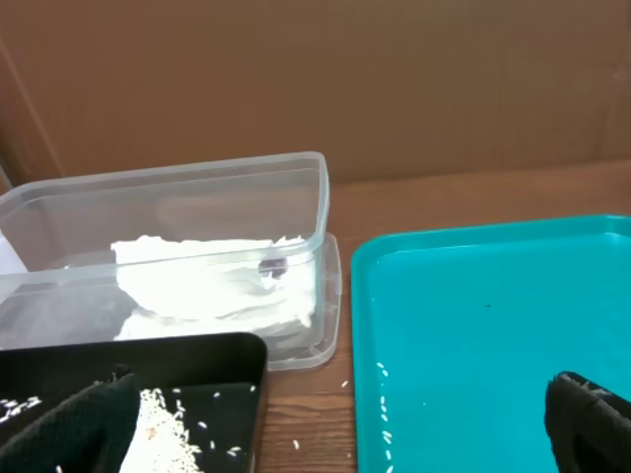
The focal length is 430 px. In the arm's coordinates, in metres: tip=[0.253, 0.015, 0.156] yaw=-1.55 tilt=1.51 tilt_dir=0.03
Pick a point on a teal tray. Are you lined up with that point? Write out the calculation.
Teal tray: pixel (496, 306)
Spot straight below the gripper: below the image
Offset right in the image ≈ 0.114 m
Offset up in the image ≈ 0.218 m
Image right, in the arm's axes = (cos(yaw), sin(yaw)) = (cos(-1.55), sin(-1.55)) = (0.021, -1.000)
Image up, in the arm's axes = (-sin(yaw), cos(yaw)) = (1.000, 0.021)
Move = offset right × image right + offset up × image up = 0.114 × (0.021, -1.000) + 0.218 × (1.000, 0.021) = (0.220, -0.109) m
Goal = tip + move = (0.253, 0.015) + (0.220, -0.109) = (0.473, -0.094) m
Length of the move = √(0.220² + (-0.109)²) = 0.246 m
Lined up (within 0.02 m)? 0.246 ≥ 0.02, so no
